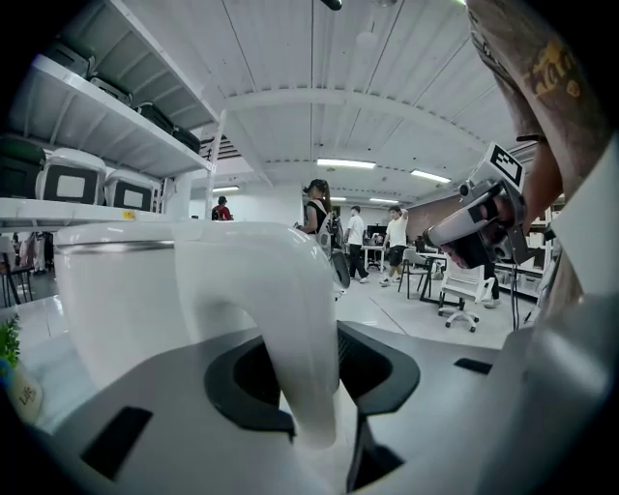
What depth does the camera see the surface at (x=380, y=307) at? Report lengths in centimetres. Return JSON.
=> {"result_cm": 185.1}
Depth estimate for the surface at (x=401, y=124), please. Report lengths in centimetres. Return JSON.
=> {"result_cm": 177.8}
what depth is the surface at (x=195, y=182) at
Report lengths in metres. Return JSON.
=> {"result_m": 3.632}
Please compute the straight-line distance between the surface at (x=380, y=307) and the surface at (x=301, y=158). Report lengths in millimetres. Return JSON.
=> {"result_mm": 3520}
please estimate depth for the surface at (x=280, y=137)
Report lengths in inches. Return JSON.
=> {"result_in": 96.0}
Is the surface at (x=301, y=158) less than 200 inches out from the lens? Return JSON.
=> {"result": true}
